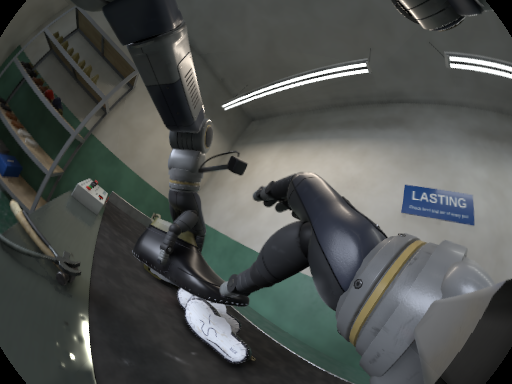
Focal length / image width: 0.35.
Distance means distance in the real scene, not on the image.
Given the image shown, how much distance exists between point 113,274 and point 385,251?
567 millimetres

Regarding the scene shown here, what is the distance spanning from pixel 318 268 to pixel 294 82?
58.17 inches

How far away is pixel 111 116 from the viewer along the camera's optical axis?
1.370 meters

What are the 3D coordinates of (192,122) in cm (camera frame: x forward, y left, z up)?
(24.0, 9.3, 10.2)

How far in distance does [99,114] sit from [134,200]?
105.1 centimetres

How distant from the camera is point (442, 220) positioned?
0.586m

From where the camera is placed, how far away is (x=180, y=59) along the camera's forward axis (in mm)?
153

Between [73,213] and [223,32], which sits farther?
[223,32]

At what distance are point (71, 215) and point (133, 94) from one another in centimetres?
175.7

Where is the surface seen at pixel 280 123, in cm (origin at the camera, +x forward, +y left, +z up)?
(215.5, -31.0, 86.6)

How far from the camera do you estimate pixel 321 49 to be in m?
1.224

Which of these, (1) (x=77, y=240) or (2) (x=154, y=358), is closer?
(2) (x=154, y=358)

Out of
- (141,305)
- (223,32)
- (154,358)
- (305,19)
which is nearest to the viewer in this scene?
(154,358)

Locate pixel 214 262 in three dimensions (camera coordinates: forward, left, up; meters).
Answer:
(1.368, 0.339, -0.575)

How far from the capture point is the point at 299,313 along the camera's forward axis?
794mm

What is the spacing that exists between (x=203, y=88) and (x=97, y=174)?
5.534ft

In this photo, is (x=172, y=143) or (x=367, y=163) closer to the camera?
(x=172, y=143)

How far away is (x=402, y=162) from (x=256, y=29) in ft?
5.890

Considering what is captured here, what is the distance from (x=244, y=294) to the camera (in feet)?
0.441

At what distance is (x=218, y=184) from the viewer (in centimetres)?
208.6

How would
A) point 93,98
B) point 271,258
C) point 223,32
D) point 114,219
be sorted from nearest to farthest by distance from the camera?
point 271,258, point 114,219, point 93,98, point 223,32

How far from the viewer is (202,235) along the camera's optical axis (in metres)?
0.337

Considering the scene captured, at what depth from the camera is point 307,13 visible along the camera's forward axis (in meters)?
0.954
